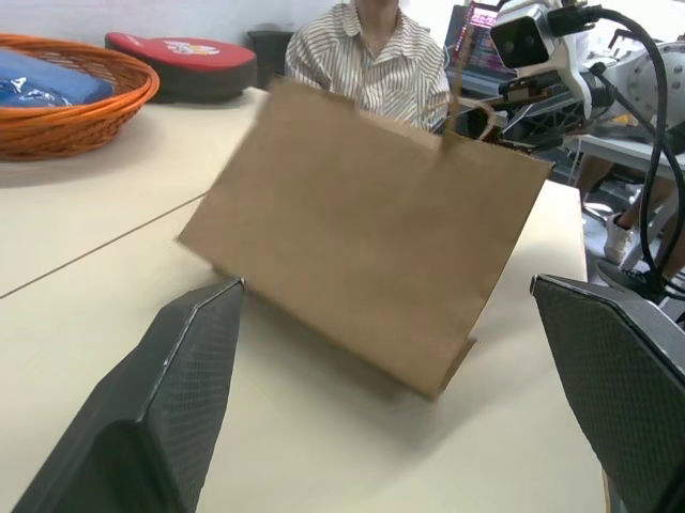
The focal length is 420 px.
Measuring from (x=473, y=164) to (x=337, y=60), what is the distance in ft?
2.57

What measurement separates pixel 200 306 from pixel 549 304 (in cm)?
7.4

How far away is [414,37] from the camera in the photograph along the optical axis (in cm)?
94.6

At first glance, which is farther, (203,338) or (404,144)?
(404,144)

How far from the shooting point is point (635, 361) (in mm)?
65

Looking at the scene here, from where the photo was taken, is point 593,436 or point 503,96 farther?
point 503,96

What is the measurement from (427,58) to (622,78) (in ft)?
2.21

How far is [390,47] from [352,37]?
85mm

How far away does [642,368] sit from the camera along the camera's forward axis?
6.4 cm

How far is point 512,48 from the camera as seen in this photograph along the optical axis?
32.5cm

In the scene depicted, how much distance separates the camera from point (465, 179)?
0.801ft

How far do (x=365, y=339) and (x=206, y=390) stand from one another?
170mm

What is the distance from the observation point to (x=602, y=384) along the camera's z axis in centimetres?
7.4

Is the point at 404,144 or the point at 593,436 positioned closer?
the point at 593,436

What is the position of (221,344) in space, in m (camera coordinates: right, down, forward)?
(-0.025, 0.017, 0.083)

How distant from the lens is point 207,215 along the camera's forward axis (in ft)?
0.94

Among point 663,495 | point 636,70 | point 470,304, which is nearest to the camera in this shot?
point 663,495

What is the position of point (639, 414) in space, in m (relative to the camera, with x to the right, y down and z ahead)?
(0.045, 0.024, 0.065)

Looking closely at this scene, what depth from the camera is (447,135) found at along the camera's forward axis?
25.3 centimetres

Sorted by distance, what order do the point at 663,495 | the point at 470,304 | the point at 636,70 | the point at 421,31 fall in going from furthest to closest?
the point at 421,31 > the point at 636,70 > the point at 470,304 > the point at 663,495

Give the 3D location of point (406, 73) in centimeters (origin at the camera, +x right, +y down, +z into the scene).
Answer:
(13.5, -41.7, 94.5)

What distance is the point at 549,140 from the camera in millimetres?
338

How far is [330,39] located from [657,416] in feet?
3.25
